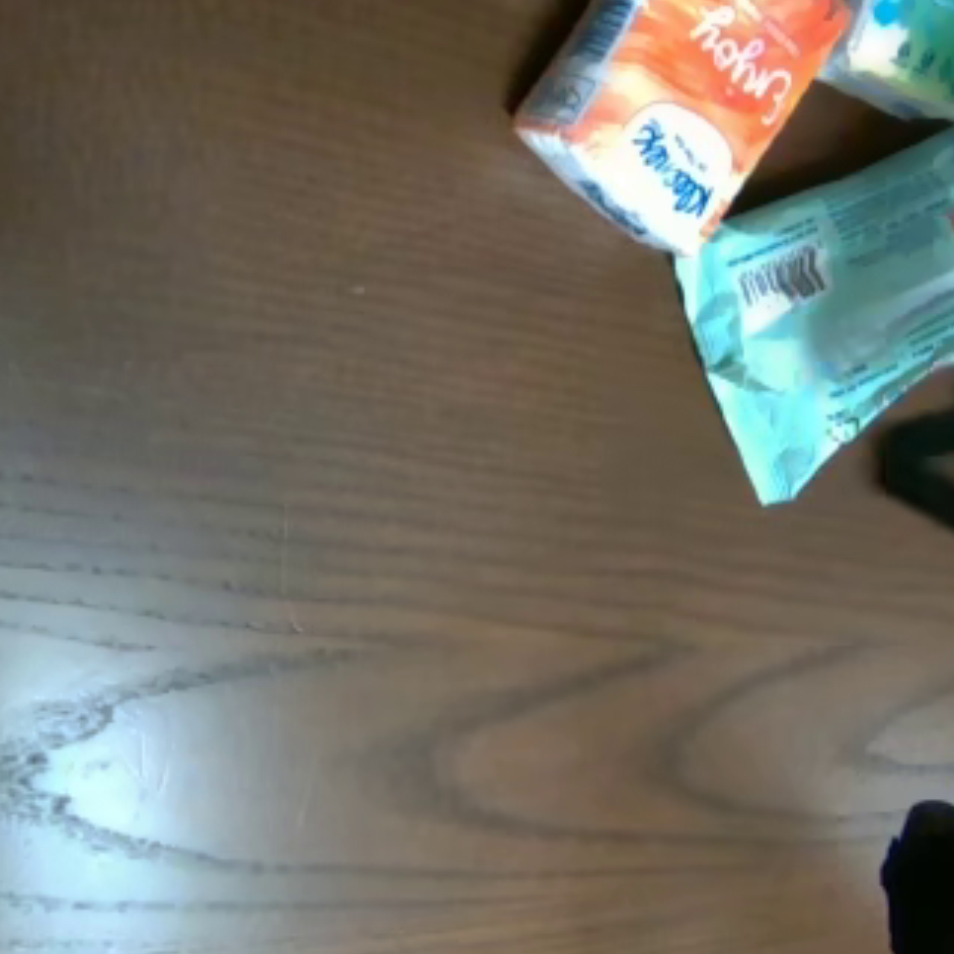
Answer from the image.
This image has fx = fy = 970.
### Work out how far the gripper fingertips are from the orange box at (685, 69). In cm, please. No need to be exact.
19

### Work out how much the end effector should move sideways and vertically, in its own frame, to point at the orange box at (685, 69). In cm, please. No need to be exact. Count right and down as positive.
[6, -7]

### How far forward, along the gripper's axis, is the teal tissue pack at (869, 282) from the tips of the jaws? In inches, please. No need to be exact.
8

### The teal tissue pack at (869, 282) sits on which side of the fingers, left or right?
right

